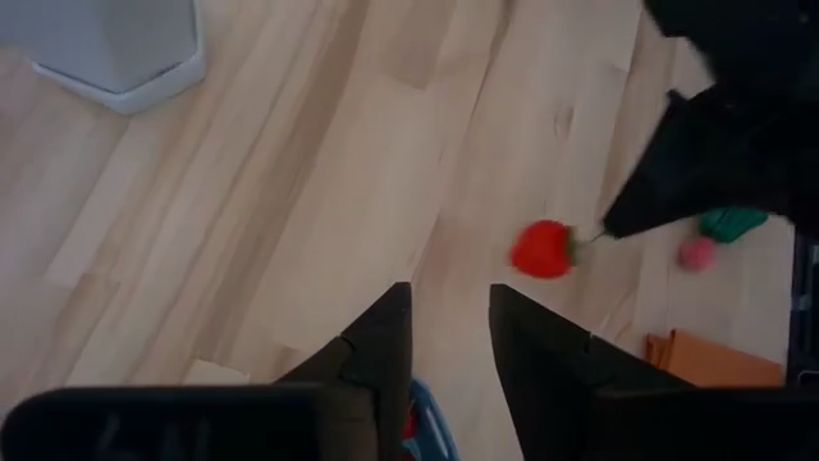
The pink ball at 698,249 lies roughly 0.35 metres from the fingertips.
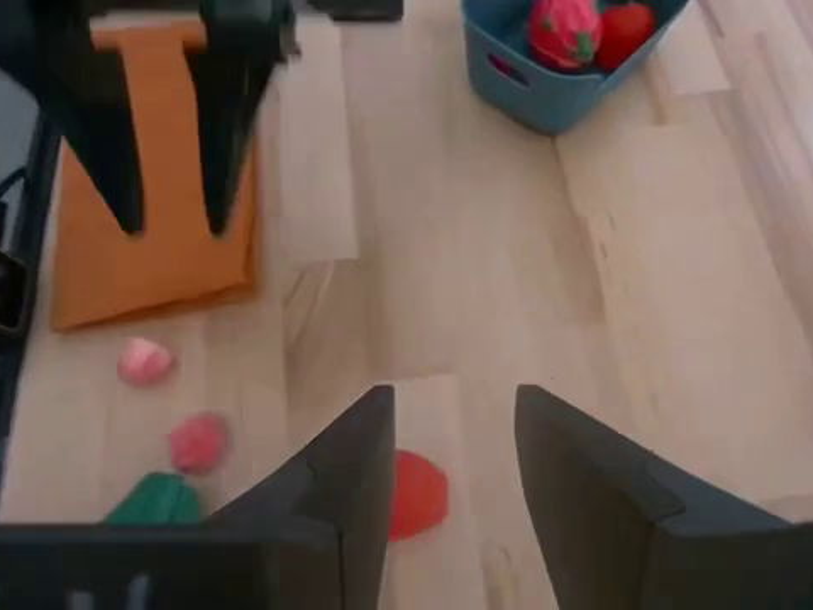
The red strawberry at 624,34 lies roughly 0.35 metres from the fingertips.
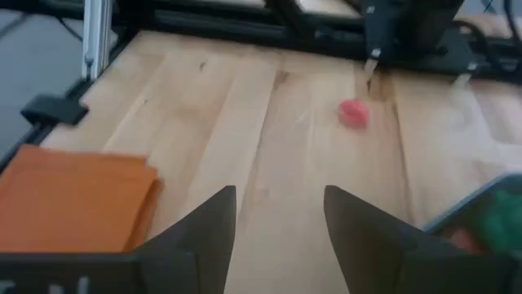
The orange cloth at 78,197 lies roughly 0.17 metres from the fingertips.
